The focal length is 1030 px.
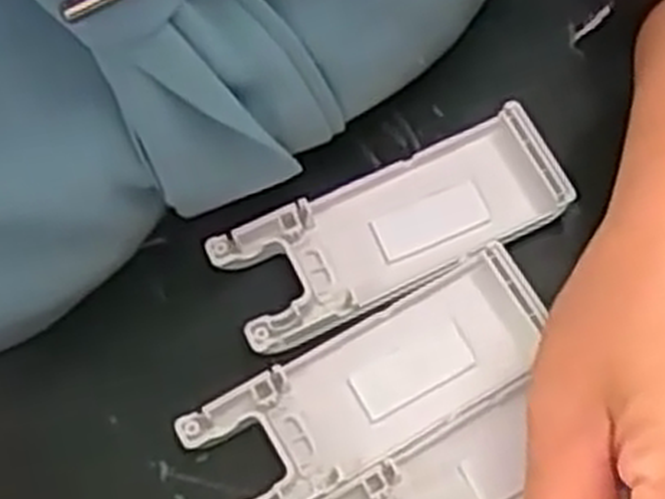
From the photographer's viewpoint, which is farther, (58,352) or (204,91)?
(58,352)

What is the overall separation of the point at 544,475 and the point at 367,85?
0.130 metres

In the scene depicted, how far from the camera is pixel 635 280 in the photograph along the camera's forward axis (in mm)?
231

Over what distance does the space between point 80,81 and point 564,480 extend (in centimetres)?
15.4

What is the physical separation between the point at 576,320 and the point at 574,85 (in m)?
0.128

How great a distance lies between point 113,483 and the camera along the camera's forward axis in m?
0.301

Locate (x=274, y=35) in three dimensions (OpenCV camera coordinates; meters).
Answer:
(-0.015, -0.057, 0.282)

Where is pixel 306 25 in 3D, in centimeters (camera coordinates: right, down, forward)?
(-0.7, -6.1, 28.5)

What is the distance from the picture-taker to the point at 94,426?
0.309 metres

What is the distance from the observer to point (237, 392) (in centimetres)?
29.7

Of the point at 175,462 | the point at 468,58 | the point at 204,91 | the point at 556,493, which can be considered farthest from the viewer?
the point at 468,58

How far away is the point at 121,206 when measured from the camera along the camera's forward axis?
0.948 ft

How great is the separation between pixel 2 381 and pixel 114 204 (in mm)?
71

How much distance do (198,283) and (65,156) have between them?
66 mm

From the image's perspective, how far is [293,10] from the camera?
11.06 inches

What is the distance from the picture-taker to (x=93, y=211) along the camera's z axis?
284 mm

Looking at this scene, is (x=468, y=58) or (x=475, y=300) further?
(x=468, y=58)

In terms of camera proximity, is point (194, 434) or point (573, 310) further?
point (194, 434)

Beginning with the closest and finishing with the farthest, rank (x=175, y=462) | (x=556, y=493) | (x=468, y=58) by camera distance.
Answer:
(x=556, y=493), (x=175, y=462), (x=468, y=58)

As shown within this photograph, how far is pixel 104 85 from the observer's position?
0.274 metres

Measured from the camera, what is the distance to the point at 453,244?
1.045ft

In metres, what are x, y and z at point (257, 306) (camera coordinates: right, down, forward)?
(-0.022, 0.017, 0.320)

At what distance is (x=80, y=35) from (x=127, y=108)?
0.022 metres
